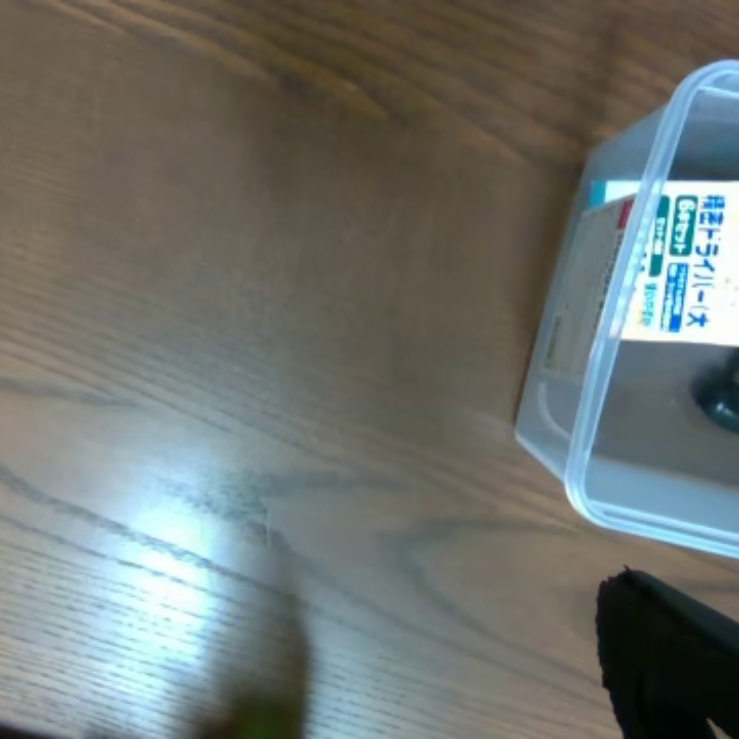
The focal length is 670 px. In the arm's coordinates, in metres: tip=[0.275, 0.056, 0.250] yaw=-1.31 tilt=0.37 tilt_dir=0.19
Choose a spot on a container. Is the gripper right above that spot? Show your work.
Container: pixel (672, 481)
Going straight down, the gripper lands at: (263, 390)
Gap right in the picture: about 0.226 m
Gap up in the picture: about -0.050 m
Picture right, in the arm's axes = (cos(yaw), sin(yaw)) = (cos(-1.31), sin(-1.31)) = (0.258, -0.966)
Picture up, in the arm's axes = (-sin(yaw), cos(yaw)) = (0.966, 0.258)
Move = gap right * picture right + gap up * picture up = 0.226 * (0.258, -0.966) + (-0.050) * (0.966, 0.258) = (0.010, -0.231) m
New position = tip + move = (0.275, 0.056) + (0.010, -0.231) = (0.285, -0.175) m
Length of the move = sqrt(0.010^2 + (-0.231)^2) = 0.231 m
Lined up (within 0.02 m)? 0.231 >= 0.02, so no
